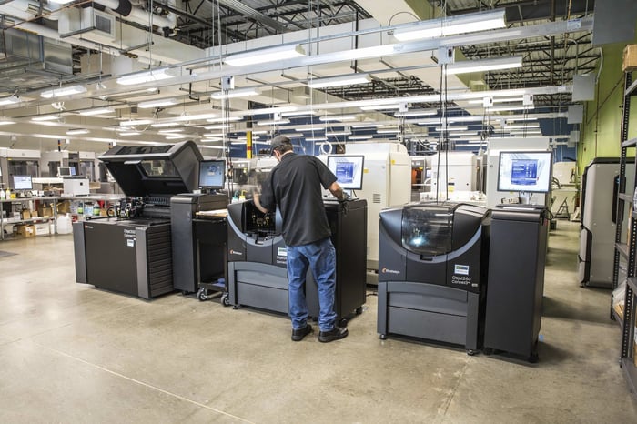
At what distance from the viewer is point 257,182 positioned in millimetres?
8039

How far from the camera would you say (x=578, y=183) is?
468 inches

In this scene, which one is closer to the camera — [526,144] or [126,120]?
[526,144]

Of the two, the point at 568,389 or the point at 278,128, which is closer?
the point at 568,389

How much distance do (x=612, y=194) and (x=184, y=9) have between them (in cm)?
749

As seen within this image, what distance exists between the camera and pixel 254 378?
2.64 meters

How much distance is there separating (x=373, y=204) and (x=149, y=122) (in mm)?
9448

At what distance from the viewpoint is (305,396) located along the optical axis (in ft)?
7.97

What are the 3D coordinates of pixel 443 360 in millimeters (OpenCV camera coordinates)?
(879, 1046, 2885)

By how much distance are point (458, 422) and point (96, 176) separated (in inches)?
598

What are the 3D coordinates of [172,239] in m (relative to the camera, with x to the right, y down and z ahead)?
(-1.56, 0.30, 4.39)

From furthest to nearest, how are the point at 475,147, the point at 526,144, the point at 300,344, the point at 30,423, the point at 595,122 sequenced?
the point at 475,147
the point at 595,122
the point at 526,144
the point at 300,344
the point at 30,423

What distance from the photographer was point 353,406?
91.6 inches

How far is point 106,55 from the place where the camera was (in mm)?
8523

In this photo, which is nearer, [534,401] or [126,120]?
[534,401]

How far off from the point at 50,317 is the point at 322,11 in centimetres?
676

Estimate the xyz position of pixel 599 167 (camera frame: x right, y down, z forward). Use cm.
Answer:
(330, -52, 482)

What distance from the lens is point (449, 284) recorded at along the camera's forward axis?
2.95 meters

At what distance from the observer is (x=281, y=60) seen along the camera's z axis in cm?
536

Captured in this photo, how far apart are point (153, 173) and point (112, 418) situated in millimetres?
3058

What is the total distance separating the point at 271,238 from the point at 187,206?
1135 millimetres

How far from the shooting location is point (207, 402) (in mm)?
2367

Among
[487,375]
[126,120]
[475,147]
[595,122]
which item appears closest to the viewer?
[487,375]
